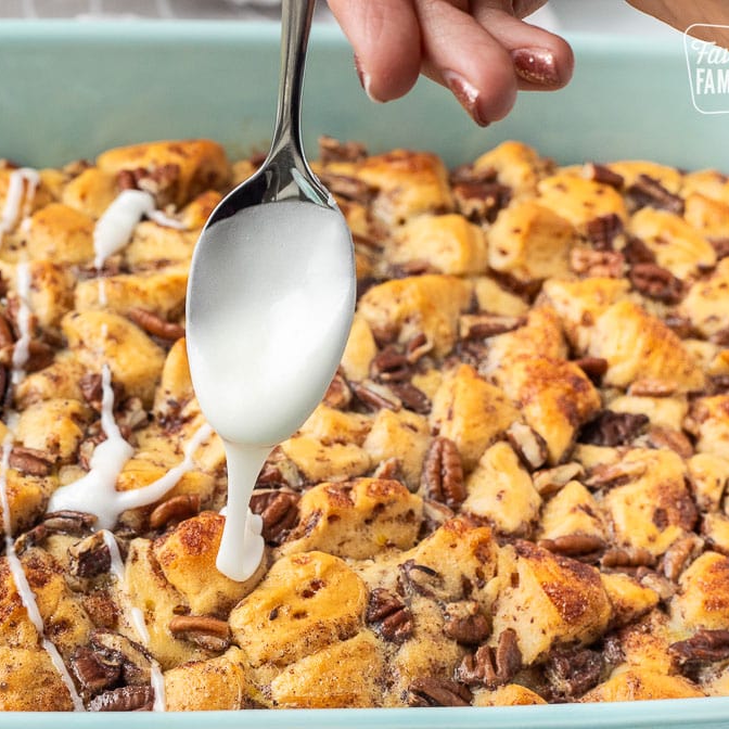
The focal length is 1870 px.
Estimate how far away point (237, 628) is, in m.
0.462
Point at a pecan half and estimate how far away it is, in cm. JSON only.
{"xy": [707, 647], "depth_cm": 46.8}
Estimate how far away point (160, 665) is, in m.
0.460
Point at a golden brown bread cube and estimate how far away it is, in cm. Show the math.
Pixel: (298, 609)
Edges: (235, 643), (358, 578)
Span in pixels = √((358 − 235)² + (643 − 578)²) = 139 px
True span ≈ 3.4 cm
Depth = focal length × true span / span in pixels = 1870 × 3.4 / 139 = 45.7 cm
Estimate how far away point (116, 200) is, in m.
0.575
